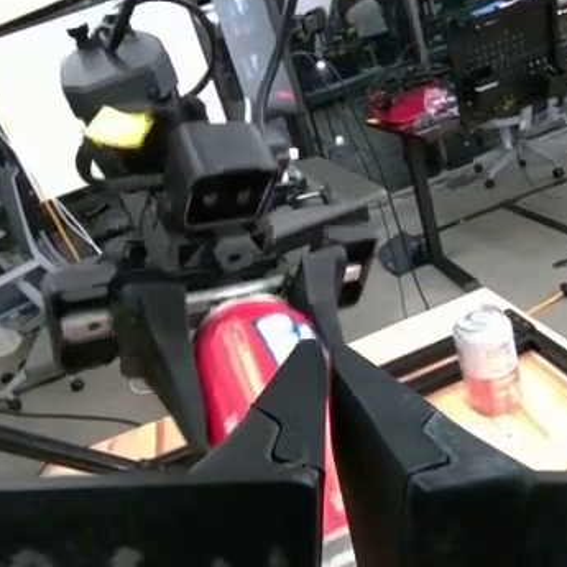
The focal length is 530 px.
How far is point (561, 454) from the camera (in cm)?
55.7
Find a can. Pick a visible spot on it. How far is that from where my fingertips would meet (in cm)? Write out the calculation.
Where the fingertips would meet: at (338, 361), depth ≈ 10.9 cm
Can: at (485, 345), depth ≈ 60.1 cm
Forward = object depth − fingertip depth = 60.1 − 10.9 = 49.2 cm
Right of the fingertips ≈ 21.4 cm
Down from the fingertips ≈ 6.7 cm
Distance = √(forward² + right² + down²) = √(49.2² + 21.4² + 6.7²) = 54.1 cm
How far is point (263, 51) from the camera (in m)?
1.087
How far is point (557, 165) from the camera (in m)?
3.372
